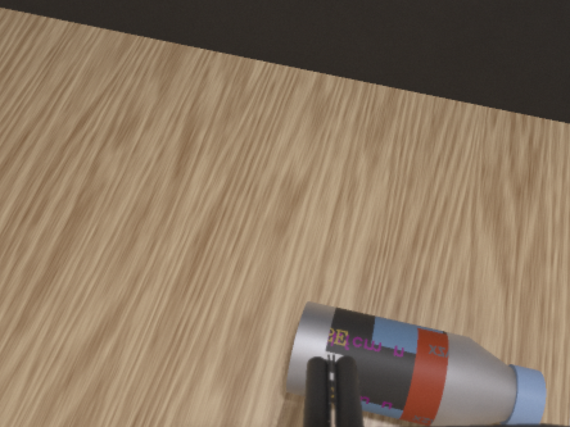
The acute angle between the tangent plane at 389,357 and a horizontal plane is 2°.
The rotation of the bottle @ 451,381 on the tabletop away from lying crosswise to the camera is 15°.
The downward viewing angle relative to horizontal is 61°.
